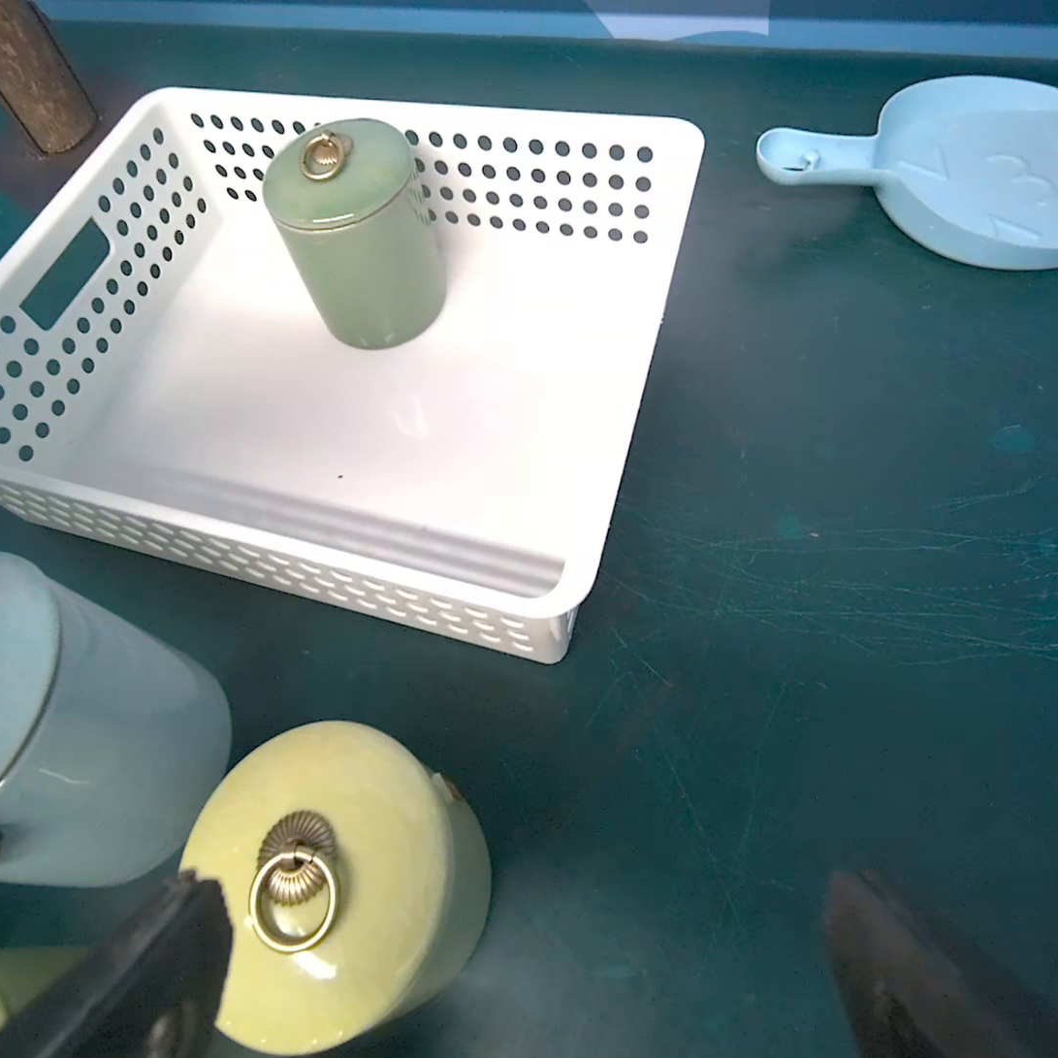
Across, is the green canister at pixel (x=361, y=240) bigger than 40 millimeters?
1. Yes 2. No
1. Yes
What distance separates the mat at pixel (x=996, y=505) from the camera?
1. 586 millimeters 2. 89 millimeters 3. 167 millimeters 4. 313 millimeters
4. 313 millimeters
How far is the mat at pixel (x=996, y=505) away from the green canister at pixel (x=361, y=240)?
1. 484 millimeters 2. 232 millimeters 3. 335 millimeters
3. 335 millimeters
